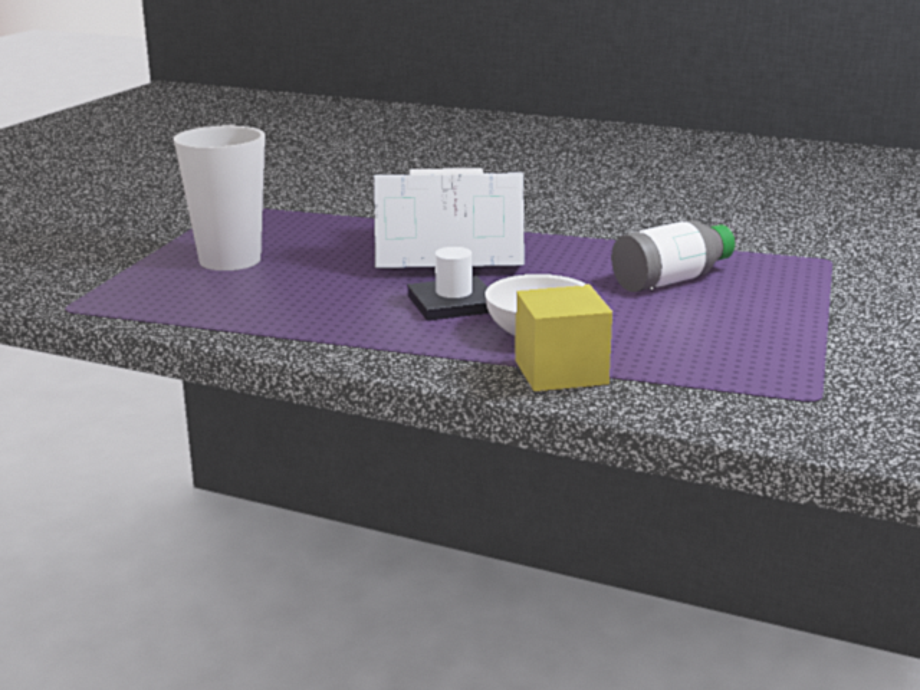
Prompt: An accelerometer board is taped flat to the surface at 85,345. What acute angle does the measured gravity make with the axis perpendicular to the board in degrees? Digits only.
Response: 90

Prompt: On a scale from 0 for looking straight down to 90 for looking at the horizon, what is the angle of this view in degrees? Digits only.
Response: 66

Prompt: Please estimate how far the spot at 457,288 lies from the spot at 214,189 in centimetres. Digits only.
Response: 23

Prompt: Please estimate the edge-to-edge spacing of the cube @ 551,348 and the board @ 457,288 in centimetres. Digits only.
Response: 9

